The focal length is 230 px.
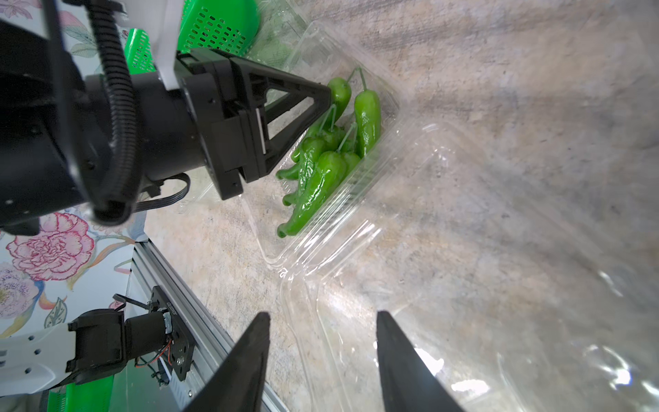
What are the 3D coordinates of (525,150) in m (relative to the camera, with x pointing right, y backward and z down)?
(0.130, -0.146, -0.028)

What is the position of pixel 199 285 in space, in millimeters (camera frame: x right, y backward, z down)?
(-209, -393, 140)

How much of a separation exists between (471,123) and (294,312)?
0.771 ft

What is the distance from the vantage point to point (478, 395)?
5.91 inches

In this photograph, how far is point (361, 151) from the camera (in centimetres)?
20.5

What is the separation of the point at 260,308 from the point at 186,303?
0.21 m

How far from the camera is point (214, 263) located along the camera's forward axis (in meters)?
0.37

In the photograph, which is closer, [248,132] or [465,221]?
[248,132]

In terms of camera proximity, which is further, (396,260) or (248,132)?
(396,260)

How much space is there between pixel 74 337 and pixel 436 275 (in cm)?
48.9

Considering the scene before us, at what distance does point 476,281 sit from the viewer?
0.512ft

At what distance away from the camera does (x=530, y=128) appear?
0.15 m

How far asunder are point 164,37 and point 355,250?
0.620 ft

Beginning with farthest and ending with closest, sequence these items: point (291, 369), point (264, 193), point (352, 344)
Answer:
1. point (264, 193)
2. point (291, 369)
3. point (352, 344)

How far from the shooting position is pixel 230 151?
12.4cm

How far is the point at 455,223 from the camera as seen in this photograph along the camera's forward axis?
6.55 inches

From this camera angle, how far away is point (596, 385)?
0.12 m
